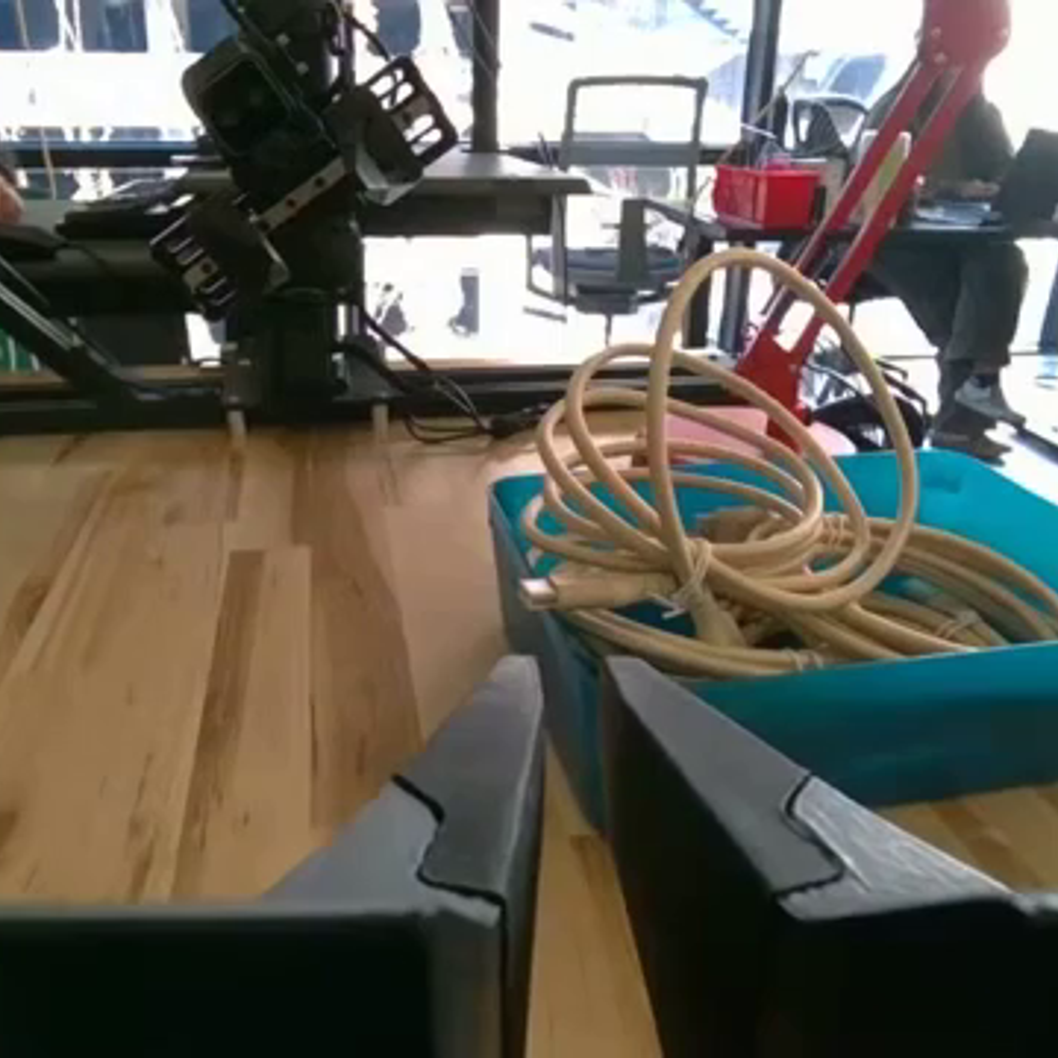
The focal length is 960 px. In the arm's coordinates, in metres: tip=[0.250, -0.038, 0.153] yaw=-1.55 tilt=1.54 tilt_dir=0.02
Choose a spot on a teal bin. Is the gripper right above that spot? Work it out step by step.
Teal bin: pixel (927, 730)
Spot straight below the gripper: below the picture
Gap right in the picture ≈ 0.144 m
Gap up in the picture ≈ 0.188 m
Picture right, in the arm's axes = (cos(yaw), sin(yaw)) = (cos(-1.55), sin(-1.55)) = (0.021, -1.000)
Picture up, in the arm's axes = (-sin(yaw), cos(yaw)) = (1.000, 0.021)
Move = gap right · picture right + gap up · picture up = 0.144 · (0.021, -1.000) + 0.188 · (1.000, 0.021) = (0.191, -0.140) m
New position = tip + move = (0.250, -0.038) + (0.191, -0.140) = (0.441, -0.178) m
Distance to move = √(0.191² + (-0.140)²) = 0.237 m
Lined up (within 0.02 m)? 0.237 ≥ 0.02, so no
